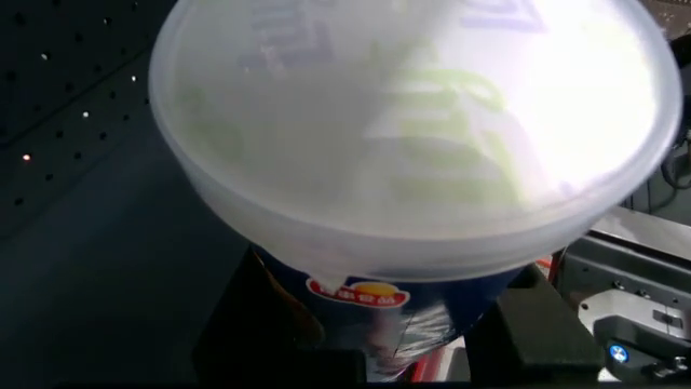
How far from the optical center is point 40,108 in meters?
0.246

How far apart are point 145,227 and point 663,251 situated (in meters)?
0.550

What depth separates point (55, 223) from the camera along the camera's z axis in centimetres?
25.6

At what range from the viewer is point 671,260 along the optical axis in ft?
1.398

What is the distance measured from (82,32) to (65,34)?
0.012m

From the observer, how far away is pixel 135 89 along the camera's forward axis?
31.0 centimetres

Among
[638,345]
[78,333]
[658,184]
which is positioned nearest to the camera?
[78,333]

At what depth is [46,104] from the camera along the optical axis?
9.78 inches

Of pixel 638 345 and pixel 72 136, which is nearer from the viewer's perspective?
pixel 72 136

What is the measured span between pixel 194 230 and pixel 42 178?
11.7cm

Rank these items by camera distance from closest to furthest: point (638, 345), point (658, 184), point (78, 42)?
point (78, 42), point (638, 345), point (658, 184)

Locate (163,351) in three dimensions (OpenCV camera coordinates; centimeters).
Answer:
(-11.3, 9.5, 22.3)

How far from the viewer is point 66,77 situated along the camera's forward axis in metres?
0.253

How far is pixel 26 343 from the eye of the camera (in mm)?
213

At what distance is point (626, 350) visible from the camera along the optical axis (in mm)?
381

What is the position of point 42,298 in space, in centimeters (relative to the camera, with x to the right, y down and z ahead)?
(-19.0, 6.3, 22.7)

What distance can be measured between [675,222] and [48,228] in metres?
0.678

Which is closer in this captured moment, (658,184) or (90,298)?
(90,298)

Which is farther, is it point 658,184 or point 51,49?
point 658,184

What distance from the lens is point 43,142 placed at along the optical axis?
0.257 meters

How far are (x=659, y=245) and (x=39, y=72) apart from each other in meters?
0.624

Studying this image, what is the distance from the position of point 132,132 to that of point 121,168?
4.0 cm

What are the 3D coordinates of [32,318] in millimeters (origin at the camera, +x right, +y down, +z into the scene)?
(-191, 73, 220)
